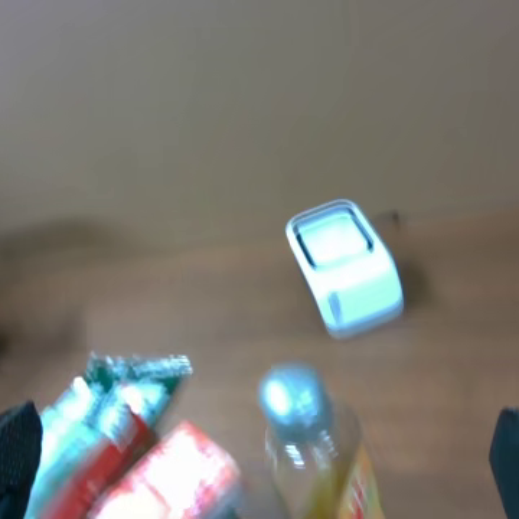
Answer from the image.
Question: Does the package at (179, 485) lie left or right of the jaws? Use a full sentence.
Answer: To grasp the package at (179, 485), the jaws have to slide left.

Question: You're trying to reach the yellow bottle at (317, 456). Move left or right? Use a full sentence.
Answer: Measured against the claw, the yellow bottle at (317, 456) lies right.

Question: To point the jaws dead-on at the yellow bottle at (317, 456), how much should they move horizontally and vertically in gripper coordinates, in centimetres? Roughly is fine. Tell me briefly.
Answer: Go 2 centimetres right and 10 centimetres down.

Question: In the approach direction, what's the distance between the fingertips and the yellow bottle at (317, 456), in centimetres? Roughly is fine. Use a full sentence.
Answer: The along-axis distance from the fingertips to the yellow bottle at (317, 456) works out to 9 centimetres.

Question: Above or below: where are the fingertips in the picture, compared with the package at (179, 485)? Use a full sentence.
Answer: The fingertips appear above the package at (179, 485) in the picture.

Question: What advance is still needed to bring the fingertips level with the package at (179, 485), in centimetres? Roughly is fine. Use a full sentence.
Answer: Only counting the approach direction, the package at (179, 485) is forward of the fingertip plane by 11 centimetres.

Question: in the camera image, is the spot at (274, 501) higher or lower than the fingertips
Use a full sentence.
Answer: In the camera image, the spot at (274, 501) appears lower than the fingertips.

